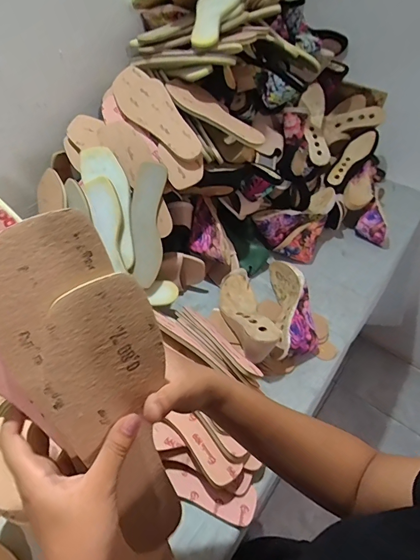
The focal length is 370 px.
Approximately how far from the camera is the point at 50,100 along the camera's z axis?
731 mm

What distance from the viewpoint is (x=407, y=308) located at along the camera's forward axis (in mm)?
1454

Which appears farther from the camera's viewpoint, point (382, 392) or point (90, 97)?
point (382, 392)

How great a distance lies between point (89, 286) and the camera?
246 mm

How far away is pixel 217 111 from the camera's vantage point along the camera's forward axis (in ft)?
2.44

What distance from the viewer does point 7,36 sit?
2.095 feet

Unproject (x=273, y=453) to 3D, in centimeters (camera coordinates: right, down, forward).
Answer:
(6.2, 16.9, 35.9)

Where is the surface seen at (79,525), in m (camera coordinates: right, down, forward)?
(-0.082, 0.155, 0.233)

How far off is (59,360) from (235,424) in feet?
0.60

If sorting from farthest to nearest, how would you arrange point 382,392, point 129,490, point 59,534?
point 382,392 > point 129,490 > point 59,534

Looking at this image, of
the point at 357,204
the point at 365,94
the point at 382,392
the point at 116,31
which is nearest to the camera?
the point at 116,31

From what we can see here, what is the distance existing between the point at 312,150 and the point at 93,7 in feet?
2.18

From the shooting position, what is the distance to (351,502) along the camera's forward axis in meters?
0.35

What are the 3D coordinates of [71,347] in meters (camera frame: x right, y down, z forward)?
(-0.092, 0.045, 0.246)

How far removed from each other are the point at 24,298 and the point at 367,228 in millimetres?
962

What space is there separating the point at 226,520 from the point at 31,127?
0.77 metres

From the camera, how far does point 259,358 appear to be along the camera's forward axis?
669 millimetres

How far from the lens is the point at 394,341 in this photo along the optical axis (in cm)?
161.2

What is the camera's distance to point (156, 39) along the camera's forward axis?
2.420ft

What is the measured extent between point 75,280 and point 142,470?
0.531 feet

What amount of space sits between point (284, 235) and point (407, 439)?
107.7 centimetres

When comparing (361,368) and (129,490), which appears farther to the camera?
(361,368)
